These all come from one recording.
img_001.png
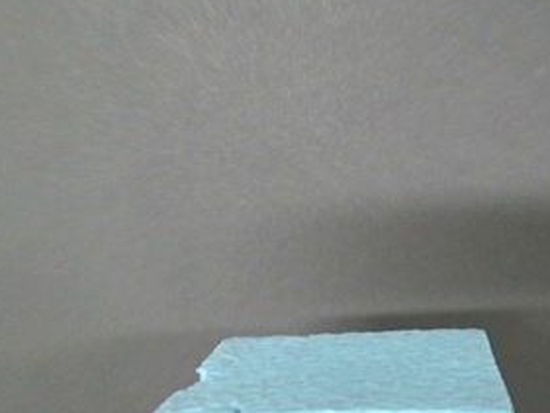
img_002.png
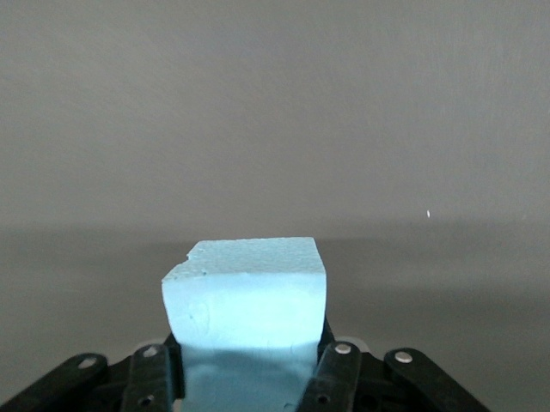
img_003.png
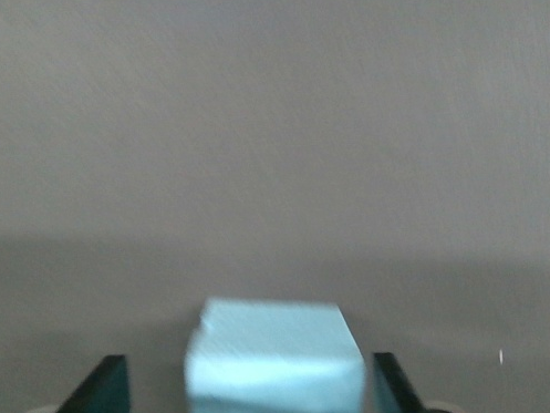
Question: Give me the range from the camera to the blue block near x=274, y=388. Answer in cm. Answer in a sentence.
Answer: The blue block near x=274, y=388 has a depth from the camera of 14.0 centimeters.

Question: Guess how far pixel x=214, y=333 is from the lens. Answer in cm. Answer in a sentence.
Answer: The estimated depth of pixel x=214, y=333 from the camera is 15.8 centimeters.

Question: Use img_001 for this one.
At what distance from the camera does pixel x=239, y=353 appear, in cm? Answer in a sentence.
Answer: The distance from the camera to pixel x=239, y=353 is 16.2 centimeters.

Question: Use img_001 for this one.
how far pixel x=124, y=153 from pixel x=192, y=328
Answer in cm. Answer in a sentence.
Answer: The distance from pixel x=124, y=153 to pixel x=192, y=328 is 5.4 centimeters.

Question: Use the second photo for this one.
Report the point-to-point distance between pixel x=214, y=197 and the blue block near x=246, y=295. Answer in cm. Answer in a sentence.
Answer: The distance separating pixel x=214, y=197 and the blue block near x=246, y=295 is roughly 14.0 centimeters.

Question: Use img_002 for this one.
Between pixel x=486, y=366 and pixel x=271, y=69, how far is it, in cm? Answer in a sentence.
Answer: A straight line from pixel x=271, y=69 to pixel x=486, y=366 would be 28.4 centimeters long.

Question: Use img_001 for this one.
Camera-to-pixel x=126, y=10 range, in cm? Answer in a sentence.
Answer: From the lens, pixel x=126, y=10 is about 22.3 centimeters away.

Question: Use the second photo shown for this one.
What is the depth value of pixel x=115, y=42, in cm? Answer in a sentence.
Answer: Relative to the camera, pixel x=115, y=42 sits at a depth of 22.7 centimeters.

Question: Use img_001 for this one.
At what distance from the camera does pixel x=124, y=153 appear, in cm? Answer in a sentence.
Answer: The z-distance from the camera to pixel x=124, y=153 is 22.7 centimeters.

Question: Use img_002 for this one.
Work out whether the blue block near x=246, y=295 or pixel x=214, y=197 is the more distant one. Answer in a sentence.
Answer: Of the blue block near x=246, y=295 and pixel x=214, y=197, the camera is farther from pixel x=214, y=197.

